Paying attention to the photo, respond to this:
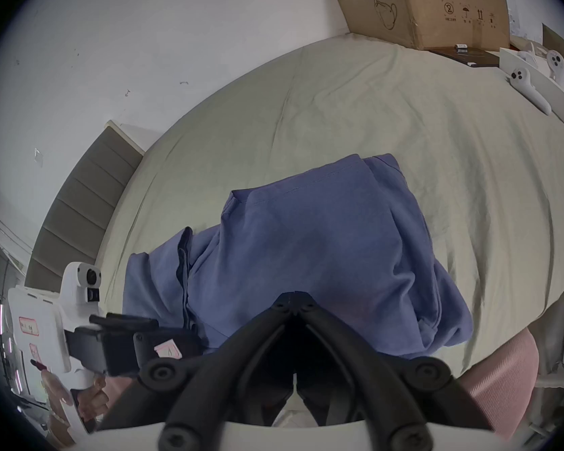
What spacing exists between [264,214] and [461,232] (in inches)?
7.51

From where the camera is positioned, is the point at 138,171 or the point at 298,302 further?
the point at 138,171

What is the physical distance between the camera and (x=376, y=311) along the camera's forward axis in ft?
0.381

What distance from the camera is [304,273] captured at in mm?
152

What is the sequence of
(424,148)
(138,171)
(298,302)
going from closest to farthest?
(298,302)
(424,148)
(138,171)

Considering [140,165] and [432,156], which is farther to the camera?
[140,165]

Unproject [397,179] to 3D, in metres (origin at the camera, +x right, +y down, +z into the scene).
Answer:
(0.101, -0.039, 0.145)

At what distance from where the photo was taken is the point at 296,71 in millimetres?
448

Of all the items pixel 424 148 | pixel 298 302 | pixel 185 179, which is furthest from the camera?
pixel 185 179

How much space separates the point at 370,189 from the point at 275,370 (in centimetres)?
14.6

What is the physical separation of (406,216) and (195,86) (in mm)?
1165

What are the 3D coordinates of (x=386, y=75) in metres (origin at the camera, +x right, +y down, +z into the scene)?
(0.201, -0.294, 0.259)

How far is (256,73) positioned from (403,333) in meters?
0.950

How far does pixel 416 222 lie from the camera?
0.399ft

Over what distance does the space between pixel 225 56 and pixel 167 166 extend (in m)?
0.692

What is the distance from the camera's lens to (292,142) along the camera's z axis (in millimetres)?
269

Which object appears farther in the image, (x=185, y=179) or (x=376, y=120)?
(x=185, y=179)

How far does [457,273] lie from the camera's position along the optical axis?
0.106m

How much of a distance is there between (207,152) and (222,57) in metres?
0.751

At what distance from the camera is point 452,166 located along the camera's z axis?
0.140m

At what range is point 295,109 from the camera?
0.317 metres

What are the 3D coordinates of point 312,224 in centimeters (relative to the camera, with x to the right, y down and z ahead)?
(2.7, -0.1, 16.7)

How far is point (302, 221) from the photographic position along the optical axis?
0.174 m
